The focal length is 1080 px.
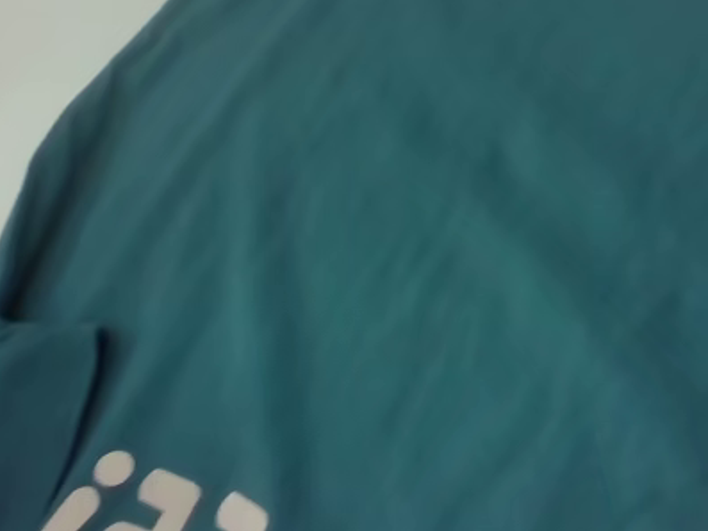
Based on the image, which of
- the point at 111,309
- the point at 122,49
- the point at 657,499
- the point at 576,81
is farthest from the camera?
the point at 122,49

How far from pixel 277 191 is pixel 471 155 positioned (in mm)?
91

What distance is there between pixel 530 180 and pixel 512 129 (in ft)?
0.094

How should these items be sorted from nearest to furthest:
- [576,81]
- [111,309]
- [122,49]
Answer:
[576,81] < [111,309] < [122,49]

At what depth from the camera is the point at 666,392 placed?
28.0 cm

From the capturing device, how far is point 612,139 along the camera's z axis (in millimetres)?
347

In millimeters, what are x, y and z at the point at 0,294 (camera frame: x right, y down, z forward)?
(-155, 13, 484)

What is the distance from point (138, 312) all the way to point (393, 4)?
0.172 metres

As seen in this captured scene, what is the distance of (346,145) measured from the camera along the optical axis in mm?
428

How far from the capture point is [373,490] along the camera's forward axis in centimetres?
31.5

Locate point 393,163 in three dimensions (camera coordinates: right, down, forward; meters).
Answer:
(0.015, -0.038, 0.404)

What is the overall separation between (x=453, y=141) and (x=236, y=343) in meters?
0.107

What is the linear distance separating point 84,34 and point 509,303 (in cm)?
41.0

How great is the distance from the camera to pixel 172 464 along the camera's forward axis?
37.2 cm

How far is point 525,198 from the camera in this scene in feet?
1.159

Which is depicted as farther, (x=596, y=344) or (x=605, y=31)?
(x=605, y=31)

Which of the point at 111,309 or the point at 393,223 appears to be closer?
the point at 393,223

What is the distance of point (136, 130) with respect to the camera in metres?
0.531

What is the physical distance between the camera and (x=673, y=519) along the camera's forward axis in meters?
0.258

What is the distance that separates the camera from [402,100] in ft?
1.393

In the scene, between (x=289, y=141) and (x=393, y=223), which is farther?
(x=289, y=141)

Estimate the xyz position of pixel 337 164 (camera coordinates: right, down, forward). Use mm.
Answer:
(-6, -40, 423)

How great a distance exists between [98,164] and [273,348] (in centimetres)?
19.7
